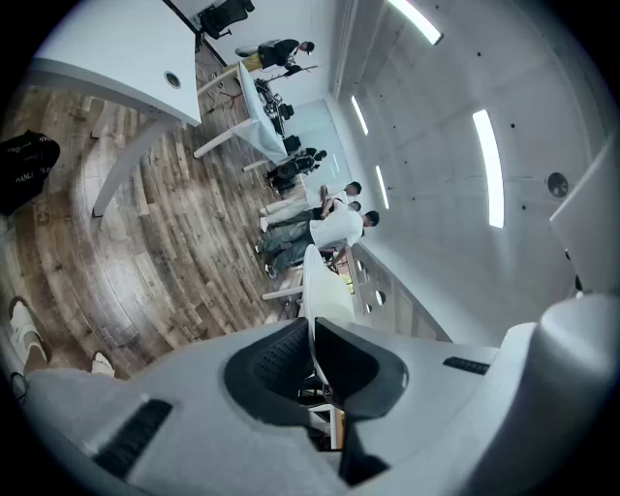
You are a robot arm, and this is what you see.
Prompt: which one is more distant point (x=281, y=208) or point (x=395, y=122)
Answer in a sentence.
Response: Point (x=395, y=122) is the farther one.

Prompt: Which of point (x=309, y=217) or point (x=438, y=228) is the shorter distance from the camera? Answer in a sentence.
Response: Point (x=309, y=217) is closer to the camera.

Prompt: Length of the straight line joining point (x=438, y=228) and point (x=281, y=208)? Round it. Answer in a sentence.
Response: That's roughly 3.7 m.

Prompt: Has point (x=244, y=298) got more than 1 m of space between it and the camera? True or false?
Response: true

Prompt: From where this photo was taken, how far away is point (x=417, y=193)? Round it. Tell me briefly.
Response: Close to 3.3 m.

